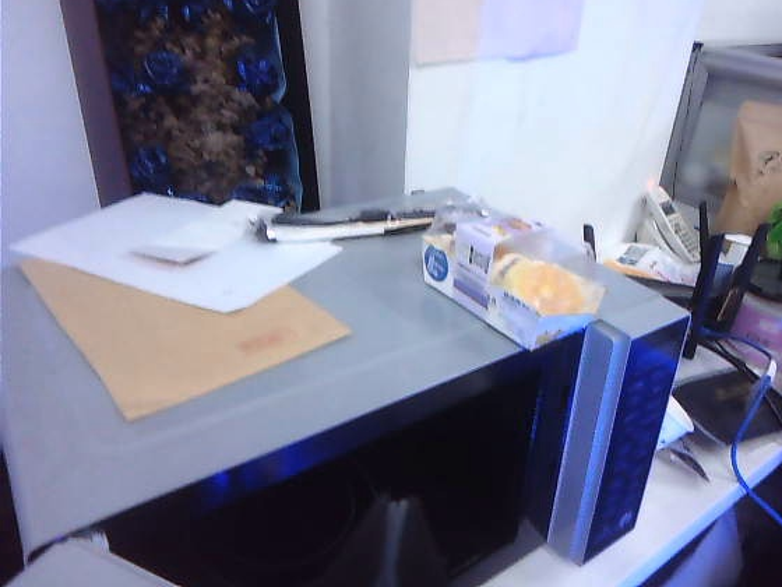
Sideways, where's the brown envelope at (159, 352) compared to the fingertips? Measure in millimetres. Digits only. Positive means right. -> -178
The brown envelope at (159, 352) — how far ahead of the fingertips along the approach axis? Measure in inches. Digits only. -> 9.8
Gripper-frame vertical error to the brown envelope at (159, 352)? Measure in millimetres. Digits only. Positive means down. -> 166
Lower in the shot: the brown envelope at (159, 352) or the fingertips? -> the fingertips
